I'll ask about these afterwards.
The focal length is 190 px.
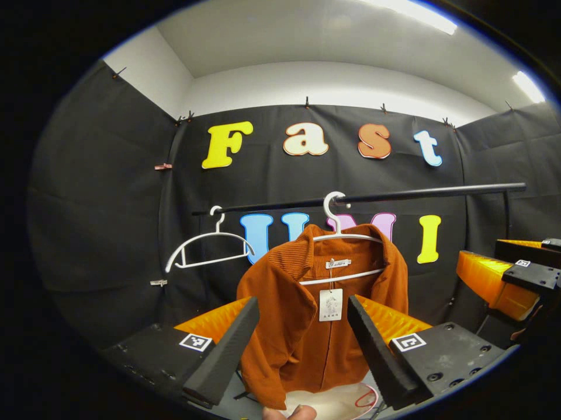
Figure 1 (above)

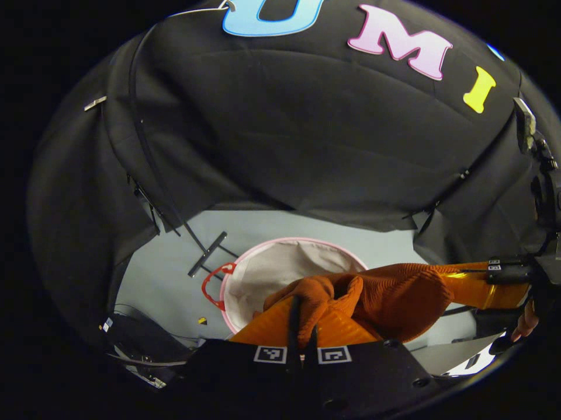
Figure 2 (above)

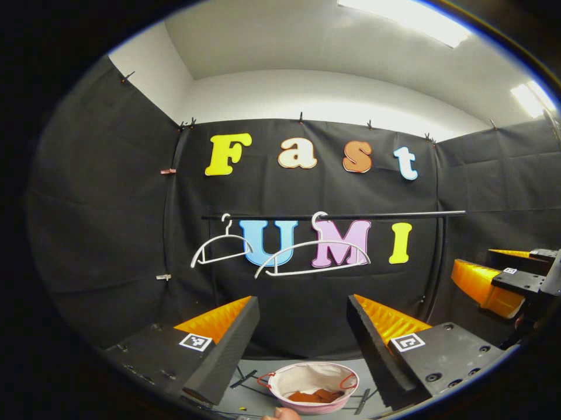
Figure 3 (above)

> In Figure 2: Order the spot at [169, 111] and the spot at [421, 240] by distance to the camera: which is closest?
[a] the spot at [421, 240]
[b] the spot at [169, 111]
[b] the spot at [169, 111]
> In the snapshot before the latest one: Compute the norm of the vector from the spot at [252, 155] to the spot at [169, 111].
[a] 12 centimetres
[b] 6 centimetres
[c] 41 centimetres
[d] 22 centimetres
[c] 41 centimetres
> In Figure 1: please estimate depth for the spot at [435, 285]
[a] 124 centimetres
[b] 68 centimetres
[b] 68 centimetres
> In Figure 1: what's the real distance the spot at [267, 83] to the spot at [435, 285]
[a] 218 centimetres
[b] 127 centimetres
[a] 218 centimetres
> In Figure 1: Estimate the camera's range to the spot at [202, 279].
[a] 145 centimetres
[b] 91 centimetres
[b] 91 centimetres
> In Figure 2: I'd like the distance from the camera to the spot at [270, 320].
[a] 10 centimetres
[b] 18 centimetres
[a] 10 centimetres
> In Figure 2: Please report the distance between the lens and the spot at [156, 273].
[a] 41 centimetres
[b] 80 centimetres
[b] 80 centimetres
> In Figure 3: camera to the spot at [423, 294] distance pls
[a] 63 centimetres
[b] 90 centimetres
[b] 90 centimetres
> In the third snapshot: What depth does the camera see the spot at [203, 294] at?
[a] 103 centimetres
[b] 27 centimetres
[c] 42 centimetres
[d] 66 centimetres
[a] 103 centimetres
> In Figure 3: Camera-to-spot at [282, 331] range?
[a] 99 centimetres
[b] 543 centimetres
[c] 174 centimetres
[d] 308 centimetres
[a] 99 centimetres
